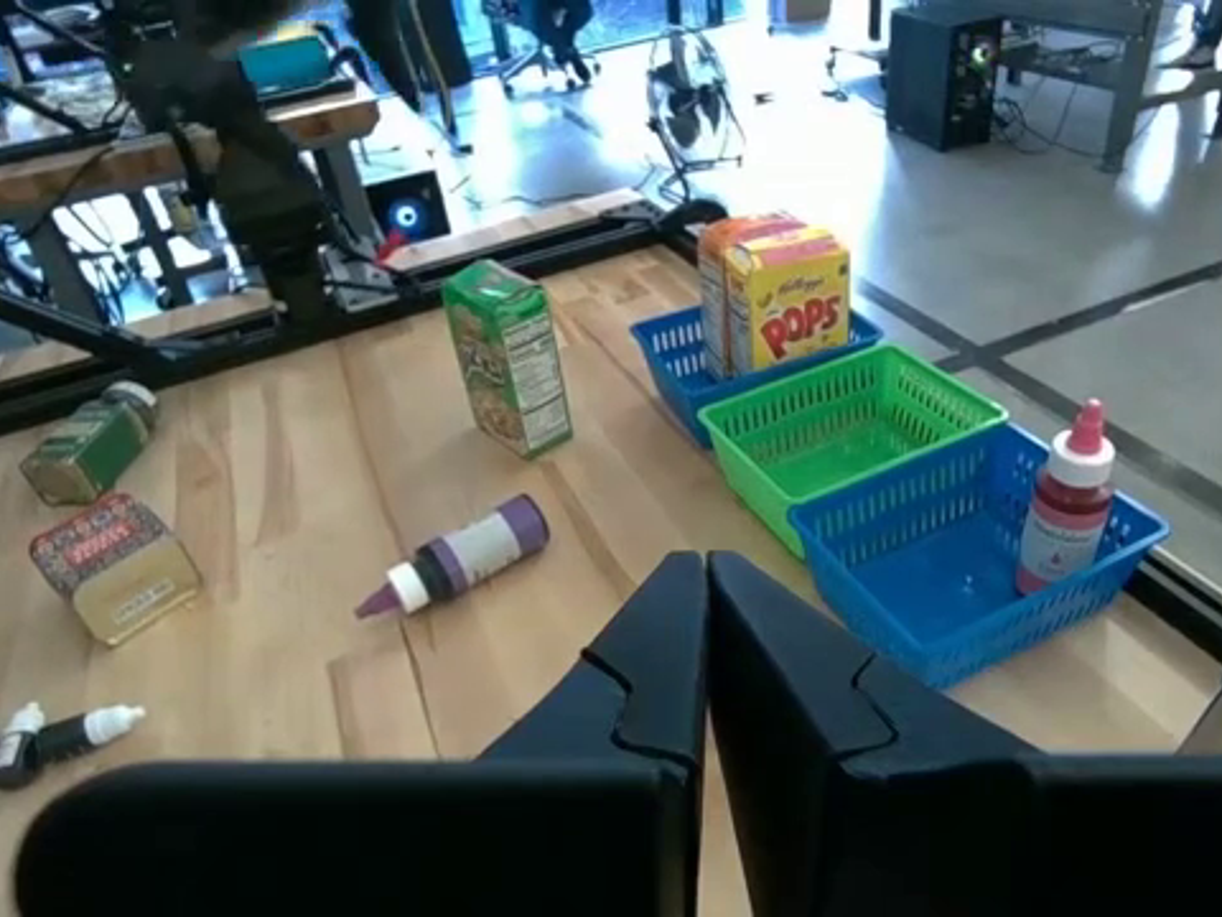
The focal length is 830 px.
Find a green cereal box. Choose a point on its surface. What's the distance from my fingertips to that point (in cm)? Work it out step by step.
Where the fingertips would meet: pixel (720, 597), depth ≈ 10.9 cm
Green cereal box: pixel (500, 319), depth ≈ 52.9 cm
Forward = object depth - fingertip depth = 52.9 - 10.9 = 42.0 cm
Right of the fingertips ≈ -9.9 cm
Down from the fingertips ≈ -10.5 cm
Total distance = √(forward² + right² + down²) = √(42.0² + (-9.9)² + (-10.5)²) = 44.4 cm
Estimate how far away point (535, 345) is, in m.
0.55
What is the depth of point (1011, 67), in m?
3.24
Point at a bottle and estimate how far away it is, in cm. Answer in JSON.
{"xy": [1070, 505], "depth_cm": 39.1}
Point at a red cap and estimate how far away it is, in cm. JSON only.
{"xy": [1088, 424], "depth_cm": 37.6}
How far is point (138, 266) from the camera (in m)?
2.70
